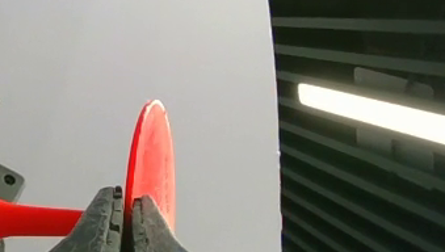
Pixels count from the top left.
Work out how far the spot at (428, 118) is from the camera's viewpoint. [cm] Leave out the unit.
239.5
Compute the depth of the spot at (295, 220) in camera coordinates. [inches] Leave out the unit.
133.3
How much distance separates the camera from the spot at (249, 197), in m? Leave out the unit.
0.823
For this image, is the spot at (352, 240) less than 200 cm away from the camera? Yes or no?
No
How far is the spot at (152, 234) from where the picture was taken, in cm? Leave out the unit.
10.7
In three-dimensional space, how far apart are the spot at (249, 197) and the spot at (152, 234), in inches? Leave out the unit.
28.4
